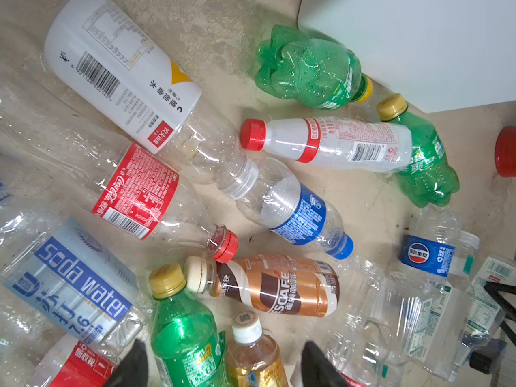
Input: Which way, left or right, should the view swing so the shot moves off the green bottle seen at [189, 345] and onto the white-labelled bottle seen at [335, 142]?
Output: right
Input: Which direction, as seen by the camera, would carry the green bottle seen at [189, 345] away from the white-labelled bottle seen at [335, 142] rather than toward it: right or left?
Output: left
